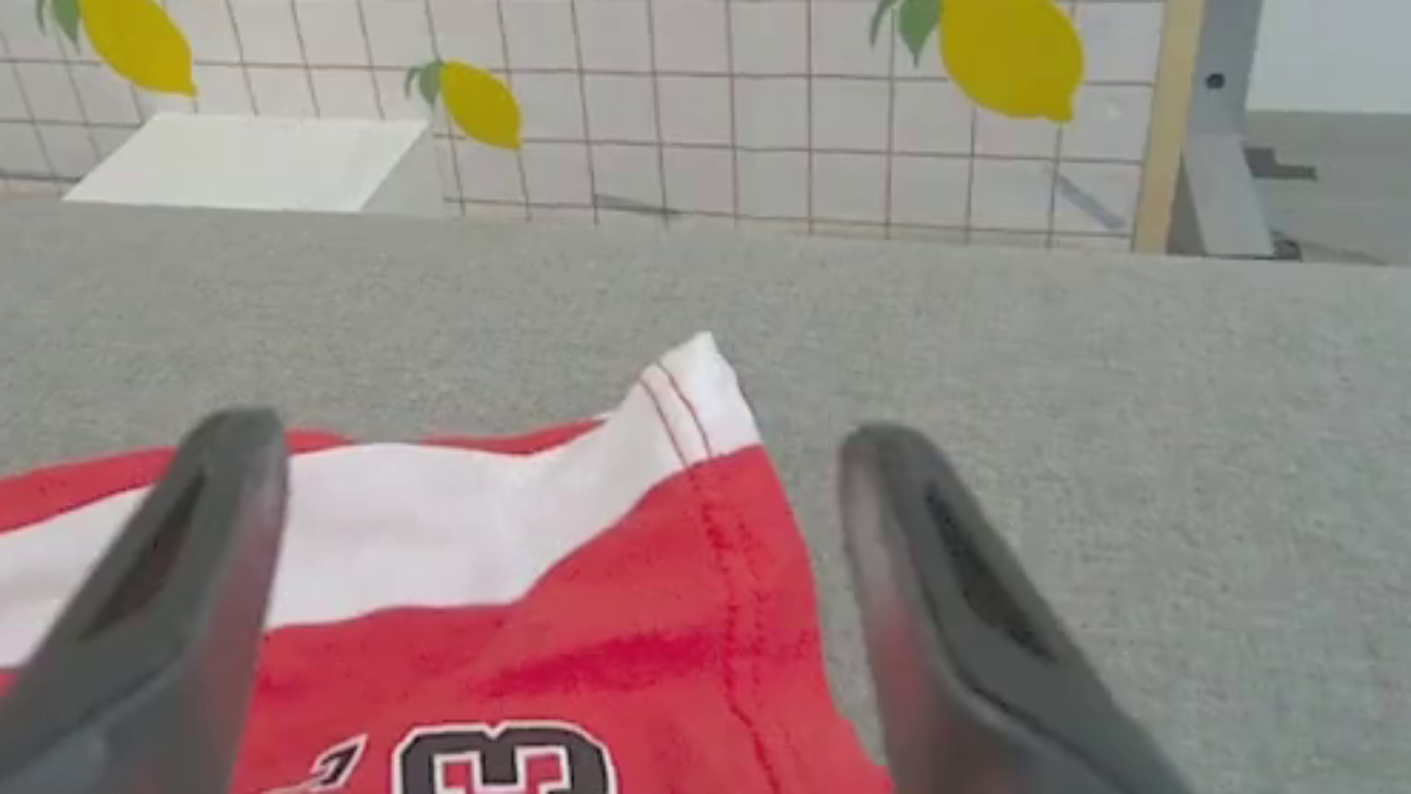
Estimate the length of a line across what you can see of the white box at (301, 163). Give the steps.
Physical size ≈ 23.6 cm
Opposite edges: (104, 161), (441, 166)
Apparent size = √((441 - 104)² + (166 - 161)²) = 337 px
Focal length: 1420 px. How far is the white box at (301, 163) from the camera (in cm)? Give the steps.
Distance from the camera = focal length · physical size / apparent size = 1420 · 23.6 / 337 = 99.4 cm
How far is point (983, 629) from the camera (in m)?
0.089
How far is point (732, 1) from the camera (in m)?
0.830
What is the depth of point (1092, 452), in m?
0.278
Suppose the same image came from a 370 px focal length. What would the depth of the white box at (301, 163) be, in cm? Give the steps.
Distance from the camera = focal length · physical size / apparent size = 370 · 23.6 / 337 = 25.9 cm
